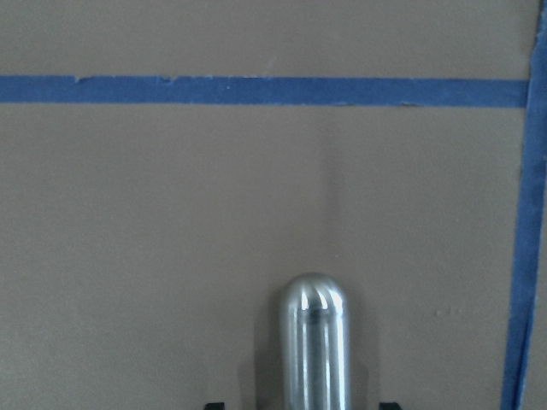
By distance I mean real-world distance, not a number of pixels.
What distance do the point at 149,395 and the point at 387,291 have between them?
0.339 ft

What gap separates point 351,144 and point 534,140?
0.220 feet

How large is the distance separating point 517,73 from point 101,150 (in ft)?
0.505

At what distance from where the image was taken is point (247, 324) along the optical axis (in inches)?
6.12

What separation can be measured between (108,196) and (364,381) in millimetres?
123

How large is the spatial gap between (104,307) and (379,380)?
0.112 meters

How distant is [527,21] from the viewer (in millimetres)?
140

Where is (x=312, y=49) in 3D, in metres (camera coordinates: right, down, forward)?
(0.014, -0.056, 0.142)

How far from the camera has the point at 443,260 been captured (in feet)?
0.497

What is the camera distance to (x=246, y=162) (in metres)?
0.147

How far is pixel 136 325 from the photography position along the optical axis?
0.156m

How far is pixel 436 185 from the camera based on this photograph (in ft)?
0.485

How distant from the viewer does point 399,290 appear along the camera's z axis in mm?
153

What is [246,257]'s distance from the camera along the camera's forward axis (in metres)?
0.152

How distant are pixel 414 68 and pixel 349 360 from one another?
11.2 centimetres

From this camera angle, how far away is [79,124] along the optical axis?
0.478 ft

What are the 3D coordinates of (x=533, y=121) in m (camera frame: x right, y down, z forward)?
(0.095, -0.031, 0.144)

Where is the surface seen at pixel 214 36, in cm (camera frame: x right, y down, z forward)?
(-2.1, -6.1, 14.1)
